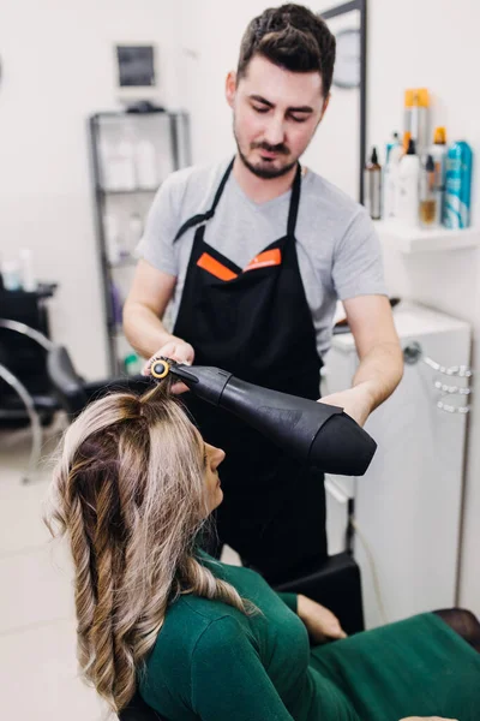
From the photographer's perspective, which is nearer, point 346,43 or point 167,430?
point 167,430

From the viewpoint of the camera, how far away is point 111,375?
4.17m

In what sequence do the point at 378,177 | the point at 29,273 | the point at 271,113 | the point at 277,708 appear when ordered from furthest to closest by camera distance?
the point at 29,273 > the point at 378,177 > the point at 271,113 > the point at 277,708

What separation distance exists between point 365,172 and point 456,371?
2.44 feet

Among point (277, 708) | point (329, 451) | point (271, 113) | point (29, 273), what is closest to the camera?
point (329, 451)

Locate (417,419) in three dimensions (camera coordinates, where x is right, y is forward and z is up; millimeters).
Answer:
(462, 1874, -155)

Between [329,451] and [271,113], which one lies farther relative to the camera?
[271,113]

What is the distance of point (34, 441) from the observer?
11.8 ft

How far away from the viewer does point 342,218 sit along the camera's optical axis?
1.43m

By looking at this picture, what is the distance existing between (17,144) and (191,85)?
964 mm

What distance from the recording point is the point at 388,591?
202 centimetres

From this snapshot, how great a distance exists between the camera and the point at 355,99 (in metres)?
2.20

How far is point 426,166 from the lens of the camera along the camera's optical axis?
6.04 ft

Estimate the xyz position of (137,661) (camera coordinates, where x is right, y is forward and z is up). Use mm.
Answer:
(-146, 1024, -429)

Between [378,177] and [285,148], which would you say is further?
[378,177]

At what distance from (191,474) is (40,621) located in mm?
1576

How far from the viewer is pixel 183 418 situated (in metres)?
1.06

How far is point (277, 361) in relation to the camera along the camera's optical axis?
1399 millimetres

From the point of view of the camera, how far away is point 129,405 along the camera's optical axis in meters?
1.07

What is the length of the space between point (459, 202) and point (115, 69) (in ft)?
8.63

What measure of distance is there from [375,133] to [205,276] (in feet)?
3.28

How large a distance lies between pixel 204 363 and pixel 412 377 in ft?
2.15

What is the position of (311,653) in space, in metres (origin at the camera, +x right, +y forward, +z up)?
(0.14, 1.40, -0.57)
